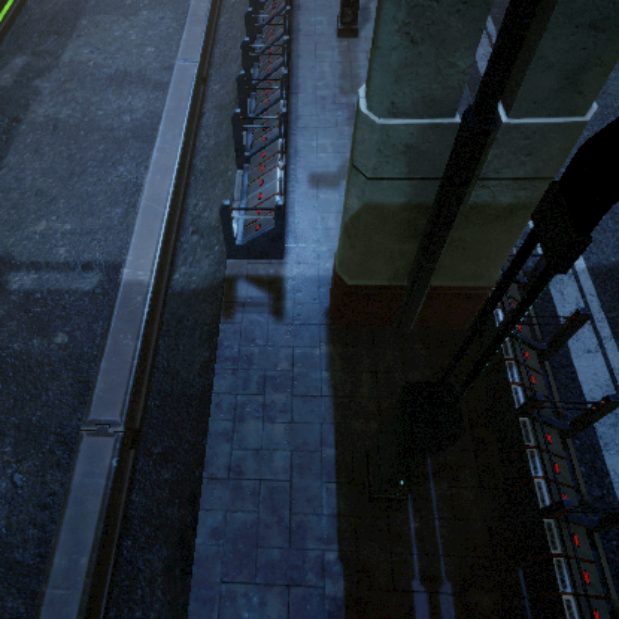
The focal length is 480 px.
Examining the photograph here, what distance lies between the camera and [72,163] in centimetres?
1137

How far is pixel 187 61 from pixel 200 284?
699 cm

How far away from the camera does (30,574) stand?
6356mm

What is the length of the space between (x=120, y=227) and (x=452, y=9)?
8.21m

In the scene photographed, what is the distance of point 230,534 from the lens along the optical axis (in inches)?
231

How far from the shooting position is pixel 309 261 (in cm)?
844

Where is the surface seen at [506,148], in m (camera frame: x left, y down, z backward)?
(-1.88, -1.54, -4.95)

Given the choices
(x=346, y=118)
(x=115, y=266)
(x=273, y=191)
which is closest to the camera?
(x=273, y=191)

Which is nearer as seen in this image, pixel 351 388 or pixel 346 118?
pixel 351 388

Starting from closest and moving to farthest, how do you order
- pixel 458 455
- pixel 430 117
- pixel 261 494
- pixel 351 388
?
pixel 430 117
pixel 261 494
pixel 458 455
pixel 351 388

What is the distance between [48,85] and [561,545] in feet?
51.0

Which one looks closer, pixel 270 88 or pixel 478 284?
pixel 478 284

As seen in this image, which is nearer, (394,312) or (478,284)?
(478,284)

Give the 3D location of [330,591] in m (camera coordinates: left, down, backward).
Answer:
(-0.24, 3.39, -5.57)

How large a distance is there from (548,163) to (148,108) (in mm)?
10786

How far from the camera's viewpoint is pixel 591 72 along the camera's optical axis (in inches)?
174

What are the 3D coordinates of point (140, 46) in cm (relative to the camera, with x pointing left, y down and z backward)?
(509, -780, -1433)

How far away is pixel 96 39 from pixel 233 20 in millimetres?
4234

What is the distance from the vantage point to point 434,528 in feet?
19.8

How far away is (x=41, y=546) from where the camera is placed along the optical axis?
6573mm

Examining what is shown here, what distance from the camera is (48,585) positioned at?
5.69 metres

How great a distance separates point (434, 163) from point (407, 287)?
6.94 feet

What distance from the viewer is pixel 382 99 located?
4.55 m
